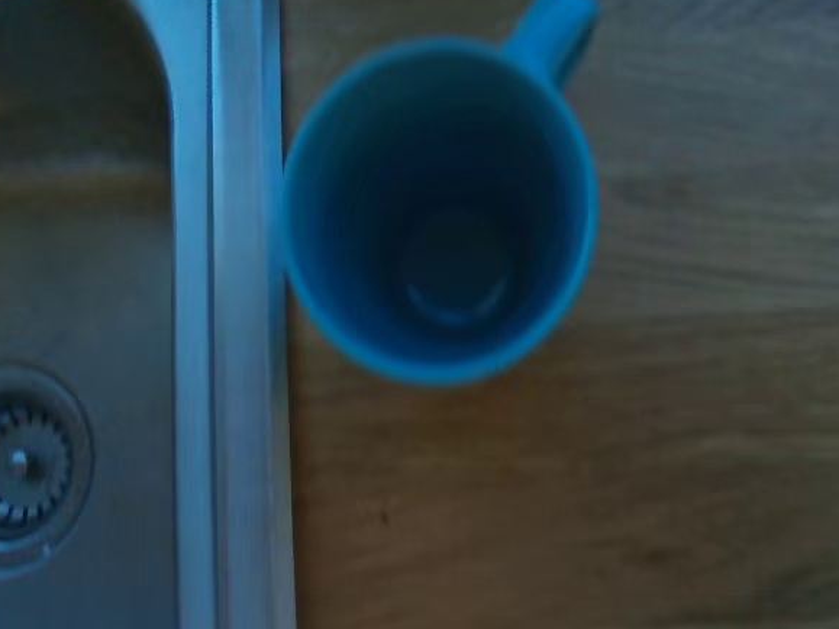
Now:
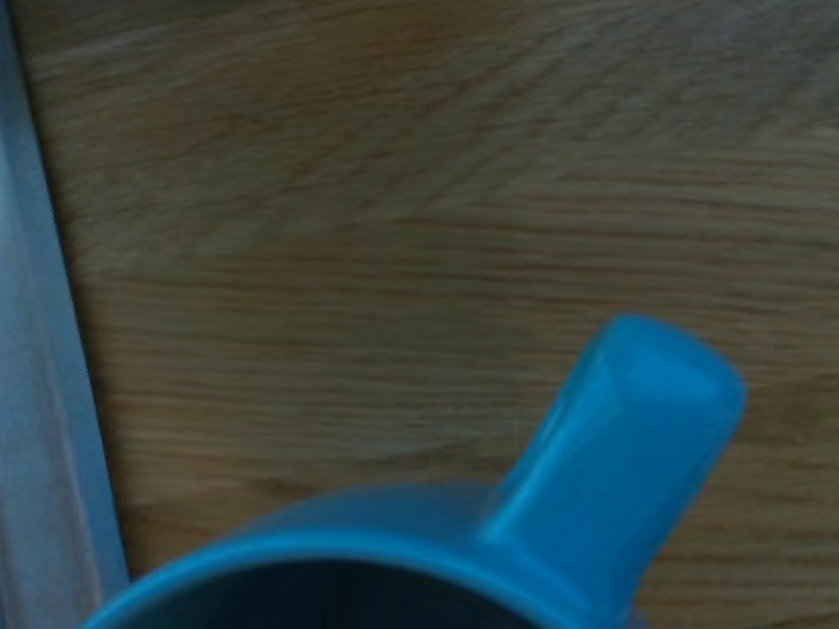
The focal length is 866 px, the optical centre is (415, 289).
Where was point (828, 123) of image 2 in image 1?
[711, 37]
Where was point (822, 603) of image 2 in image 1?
[681, 306]
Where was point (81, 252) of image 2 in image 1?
[286, 66]
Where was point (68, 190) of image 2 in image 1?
[285, 32]
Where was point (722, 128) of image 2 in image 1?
[651, 34]
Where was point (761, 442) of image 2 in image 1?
[655, 210]
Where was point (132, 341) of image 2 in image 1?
[305, 116]
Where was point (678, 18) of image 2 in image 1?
out of view
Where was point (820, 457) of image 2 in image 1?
[688, 221]
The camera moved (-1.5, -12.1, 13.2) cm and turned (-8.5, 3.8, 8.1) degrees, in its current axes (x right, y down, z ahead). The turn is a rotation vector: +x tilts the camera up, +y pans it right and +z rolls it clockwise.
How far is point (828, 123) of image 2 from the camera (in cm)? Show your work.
In image 1: (711, 37)
Lens distortion: small
With the camera's turn undone = (711, 37) rotated by (8.5, -3.8, -8.1) degrees = (615, -141)
Shift in y = -141 - 123 = -264 px
Pixels from centre = -141 - 289 = -430 px
Depth = (focal length * move down - pixels from centre * move ahead) / shift = (866 * (-12.1) - (-430) * 13.2) / (-264) = (-10478.6 - (-5676)) / (-264) = -4802.6 / (-264) = 18.2 cm
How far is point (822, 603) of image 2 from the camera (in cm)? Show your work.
In image 1: (681, 306)
Lens distortion: small
With the camera's turn undone = (681, 306) rotated by (8.5, -3.8, -8.1) degrees = (613, 145)
Shift in y = 145 - 603 = -458 px
Pixels from centre = 145 - 289 = -144 px
Depth = (focal length * move down - pixels from centre * move ahead) / shift = (866 * (-12.1) - (-144) * 13.2) / (-458) = (-10478.6 - (-1900.8)) / (-458) = -8577.8 / (-458) = 18.7 cm
